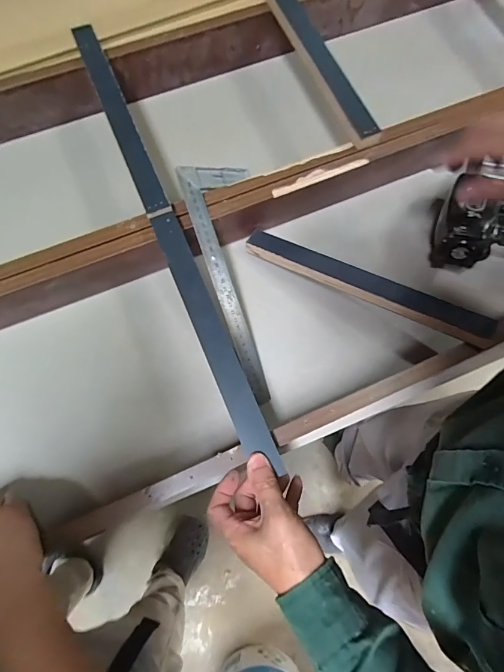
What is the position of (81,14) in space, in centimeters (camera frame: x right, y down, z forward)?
(-25.9, -48.9, 57.1)

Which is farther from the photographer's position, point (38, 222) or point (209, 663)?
point (209, 663)

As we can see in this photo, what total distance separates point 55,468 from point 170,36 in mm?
607

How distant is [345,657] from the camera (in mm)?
276

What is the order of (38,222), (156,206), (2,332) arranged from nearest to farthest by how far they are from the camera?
(156,206) < (2,332) < (38,222)

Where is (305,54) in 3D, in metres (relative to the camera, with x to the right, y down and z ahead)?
(0.073, -0.382, 0.510)

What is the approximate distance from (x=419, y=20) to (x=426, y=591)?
0.84m

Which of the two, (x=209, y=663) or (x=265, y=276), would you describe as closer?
(x=265, y=276)

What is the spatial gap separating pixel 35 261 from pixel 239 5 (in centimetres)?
48.1

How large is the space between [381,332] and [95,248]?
37.8cm

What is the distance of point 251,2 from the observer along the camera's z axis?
56.0cm

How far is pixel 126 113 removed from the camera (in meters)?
0.47

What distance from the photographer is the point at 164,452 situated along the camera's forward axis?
46.2 cm

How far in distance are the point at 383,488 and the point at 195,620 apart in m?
0.83

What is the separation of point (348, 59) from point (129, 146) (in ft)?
1.53

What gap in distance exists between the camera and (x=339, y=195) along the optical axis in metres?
0.53

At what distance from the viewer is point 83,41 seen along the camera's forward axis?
0.50m

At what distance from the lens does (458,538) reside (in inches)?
12.24

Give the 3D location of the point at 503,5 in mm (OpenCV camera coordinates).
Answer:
(452, -593, 676)

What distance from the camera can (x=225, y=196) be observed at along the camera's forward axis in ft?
1.53

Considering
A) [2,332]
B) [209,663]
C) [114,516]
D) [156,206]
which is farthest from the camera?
[209,663]

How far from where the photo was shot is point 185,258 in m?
0.43

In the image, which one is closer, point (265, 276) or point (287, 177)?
point (287, 177)
